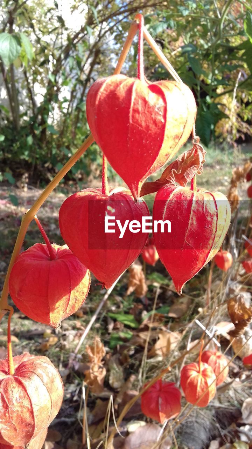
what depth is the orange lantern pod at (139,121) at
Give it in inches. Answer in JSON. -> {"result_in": 6.7}
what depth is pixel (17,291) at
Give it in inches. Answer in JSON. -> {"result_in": 8.7}
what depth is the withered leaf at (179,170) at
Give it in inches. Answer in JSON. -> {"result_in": 8.2}
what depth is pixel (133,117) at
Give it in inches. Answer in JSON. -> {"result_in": 6.7}
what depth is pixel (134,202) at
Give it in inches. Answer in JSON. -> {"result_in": 7.8}
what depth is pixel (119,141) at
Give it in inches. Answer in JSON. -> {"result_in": 6.8}
